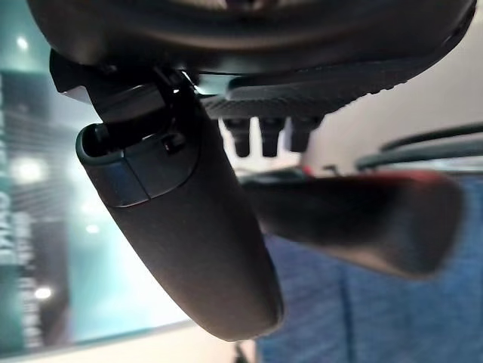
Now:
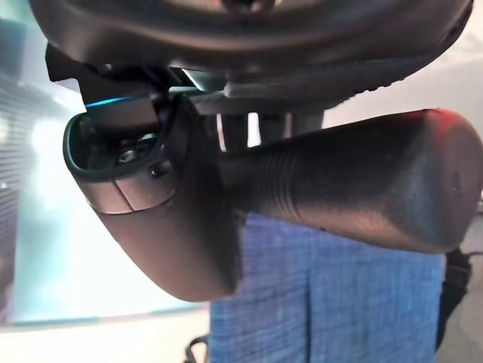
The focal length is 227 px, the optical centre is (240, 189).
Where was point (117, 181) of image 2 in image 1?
moved
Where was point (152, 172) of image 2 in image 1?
moved
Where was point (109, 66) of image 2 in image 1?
on the gripper
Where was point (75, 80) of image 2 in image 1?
on the gripper
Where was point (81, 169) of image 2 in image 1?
on the gripper
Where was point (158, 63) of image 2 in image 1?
on the gripper
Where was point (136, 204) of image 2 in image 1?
moved
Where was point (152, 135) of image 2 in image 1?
moved
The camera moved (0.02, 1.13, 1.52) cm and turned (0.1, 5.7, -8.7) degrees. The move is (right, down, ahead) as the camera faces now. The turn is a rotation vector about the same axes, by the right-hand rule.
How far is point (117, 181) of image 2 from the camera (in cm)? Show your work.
In image 1: it moved, so can't triangulate
Depth by eye ≈ 5.3 cm
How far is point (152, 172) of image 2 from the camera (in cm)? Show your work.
In image 1: it moved, so can't triangulate
Depth by eye ≈ 5.3 cm
